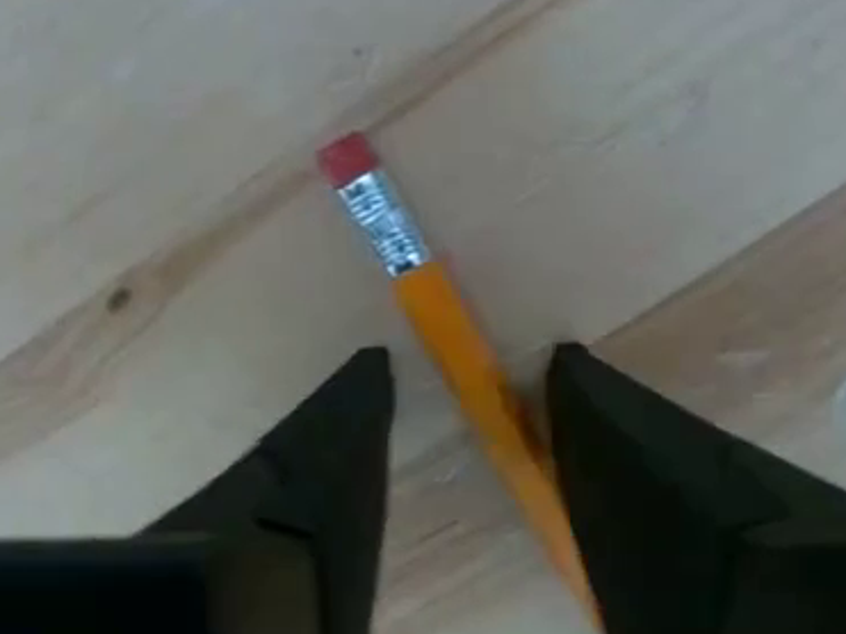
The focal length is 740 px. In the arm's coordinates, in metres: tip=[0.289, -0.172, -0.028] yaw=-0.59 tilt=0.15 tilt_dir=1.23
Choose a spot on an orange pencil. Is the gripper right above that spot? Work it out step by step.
Orange pencil: at (434, 313)
Going straight down, the gripper lands at: (461, 371)
Error right in the picture ≈ -0.005 m
Error up in the picture ≈ 0.015 m
Picture right, in the arm's axes = (cos(yaw), sin(yaw)) = (cos(-0.59), sin(-0.59)) = (0.831, -0.556)
Picture up, in the arm's axes = (-sin(yaw), cos(yaw)) = (0.556, 0.831)
Move = error right * picture right + error up * picture up = -0.005 * (0.831, -0.556) + 0.015 * (0.556, 0.831) = (0.004, 0.015) m
New position = tip + move = (0.289, -0.172) + (0.004, 0.015) = (0.293, -0.157) m
Length of the move = sqrt(0.004^2 + 0.015^2) = 0.016 m
Lined up (within 0.02 m)? 0.016 < 0.02, so yes
